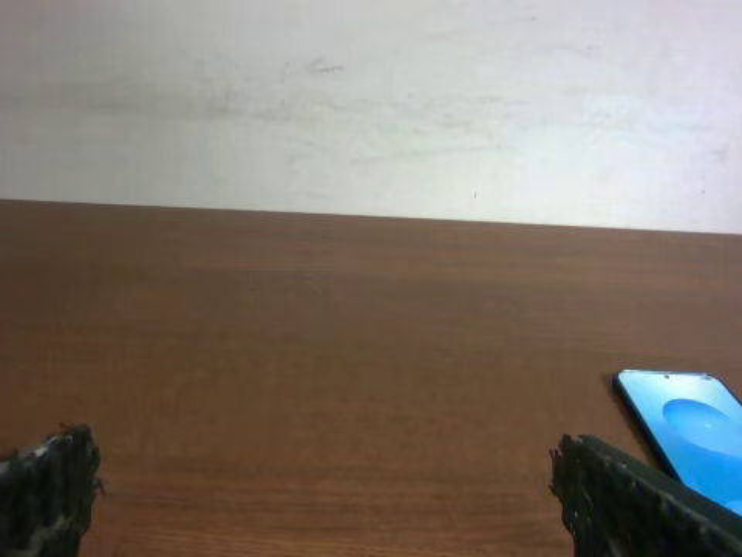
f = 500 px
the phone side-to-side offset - Right by 0.235 m.
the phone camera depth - 0.307 m.
